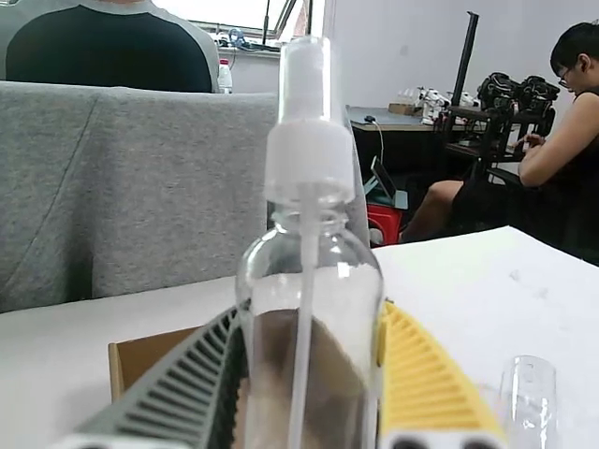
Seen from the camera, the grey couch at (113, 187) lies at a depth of 43.3 centimeters.
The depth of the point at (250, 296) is 11.2 centimeters.
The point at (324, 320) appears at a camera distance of 10.4 centimeters.
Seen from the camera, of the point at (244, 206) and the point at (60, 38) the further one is the point at (60, 38).
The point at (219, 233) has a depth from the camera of 50.6 centimeters.
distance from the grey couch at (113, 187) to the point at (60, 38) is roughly 39.4 centimeters
